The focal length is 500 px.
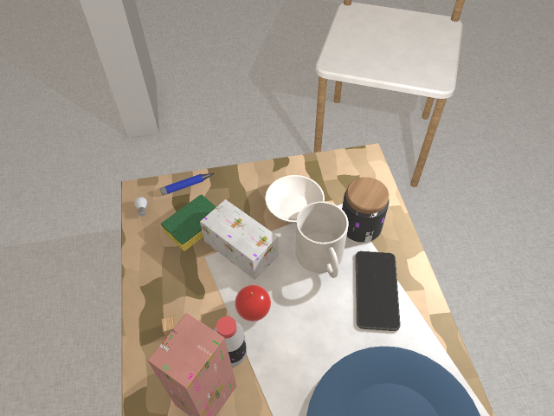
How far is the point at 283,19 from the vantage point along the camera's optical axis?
8.378ft

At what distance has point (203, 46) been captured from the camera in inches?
95.57

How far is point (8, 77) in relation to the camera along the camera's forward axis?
2305 mm

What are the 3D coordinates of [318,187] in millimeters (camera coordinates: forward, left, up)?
(1006, -84, 41)

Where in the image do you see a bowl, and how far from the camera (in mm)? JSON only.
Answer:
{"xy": [292, 196], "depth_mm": 1031}

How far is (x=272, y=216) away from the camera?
3.305 feet

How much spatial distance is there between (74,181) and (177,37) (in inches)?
37.86

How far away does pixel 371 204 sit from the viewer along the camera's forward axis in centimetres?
88.6

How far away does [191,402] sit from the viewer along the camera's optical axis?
663 mm

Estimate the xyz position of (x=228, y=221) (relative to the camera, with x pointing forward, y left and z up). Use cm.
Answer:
(91.6, 9.0, -2.5)

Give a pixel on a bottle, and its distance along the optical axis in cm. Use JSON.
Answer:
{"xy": [233, 339], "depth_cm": 75.9}

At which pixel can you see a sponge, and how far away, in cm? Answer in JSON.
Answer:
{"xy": [188, 223], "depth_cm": 96.4}

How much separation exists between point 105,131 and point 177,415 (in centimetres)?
156.1

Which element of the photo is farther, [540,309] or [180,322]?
[540,309]

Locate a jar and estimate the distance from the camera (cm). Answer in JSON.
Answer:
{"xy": [365, 208], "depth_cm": 88.2}

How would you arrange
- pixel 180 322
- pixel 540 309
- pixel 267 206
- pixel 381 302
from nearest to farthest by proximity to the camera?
pixel 180 322
pixel 381 302
pixel 267 206
pixel 540 309

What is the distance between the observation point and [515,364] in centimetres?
148.5

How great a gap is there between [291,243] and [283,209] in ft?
0.268

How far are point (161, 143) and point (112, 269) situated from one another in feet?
1.939

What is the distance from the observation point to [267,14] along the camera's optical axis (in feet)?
8.474

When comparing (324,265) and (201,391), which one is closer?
(201,391)
